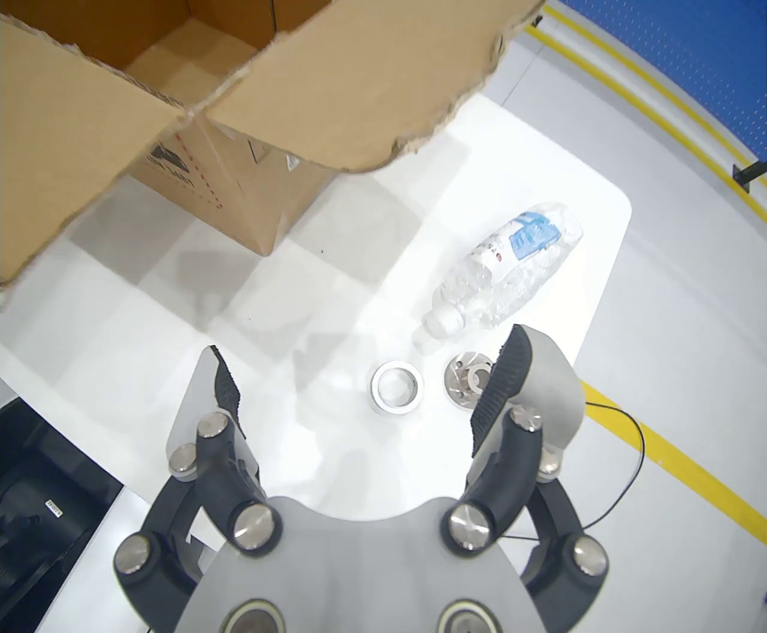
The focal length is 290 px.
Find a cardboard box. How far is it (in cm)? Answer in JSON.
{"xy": [123, 111], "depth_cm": 12.9}
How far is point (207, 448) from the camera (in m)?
0.078
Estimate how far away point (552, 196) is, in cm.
36.9
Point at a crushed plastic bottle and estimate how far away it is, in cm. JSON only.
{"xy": [507, 269], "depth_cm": 27.9}
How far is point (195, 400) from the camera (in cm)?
9.4
